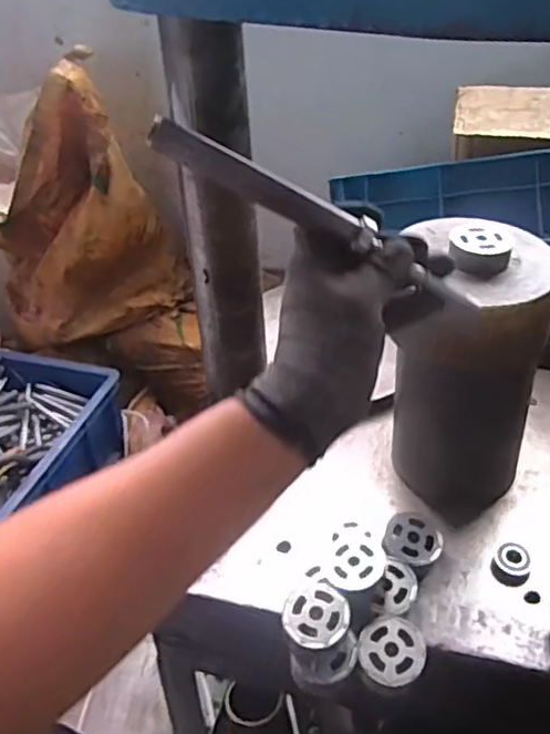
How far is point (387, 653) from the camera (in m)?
0.524
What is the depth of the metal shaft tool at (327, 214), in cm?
43.5
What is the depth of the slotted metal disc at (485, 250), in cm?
57.8
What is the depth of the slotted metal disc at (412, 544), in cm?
61.6
